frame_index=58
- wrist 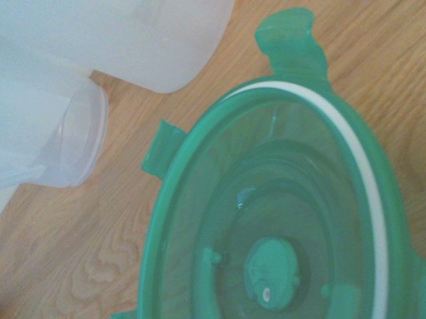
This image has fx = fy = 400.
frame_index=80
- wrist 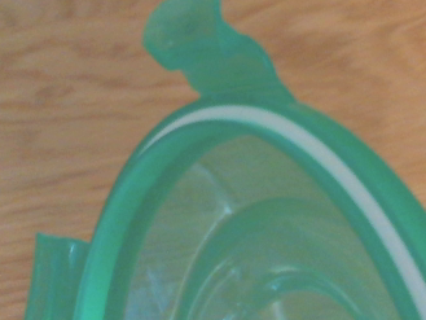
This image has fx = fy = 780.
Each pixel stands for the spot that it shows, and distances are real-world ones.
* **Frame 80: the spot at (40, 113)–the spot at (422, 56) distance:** 16.7 centimeters
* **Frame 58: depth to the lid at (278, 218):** 18.4 centimeters
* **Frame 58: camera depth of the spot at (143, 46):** 23.8 centimeters
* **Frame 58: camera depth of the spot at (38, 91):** 33.9 centimeters
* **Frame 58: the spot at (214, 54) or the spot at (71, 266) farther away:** the spot at (71, 266)
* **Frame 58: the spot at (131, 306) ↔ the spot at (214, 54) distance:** 17.5 centimeters
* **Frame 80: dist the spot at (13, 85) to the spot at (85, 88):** 3.5 centimeters
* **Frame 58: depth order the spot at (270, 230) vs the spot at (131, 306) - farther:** the spot at (131, 306)
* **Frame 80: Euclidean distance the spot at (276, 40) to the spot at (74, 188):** 10.6 centimeters
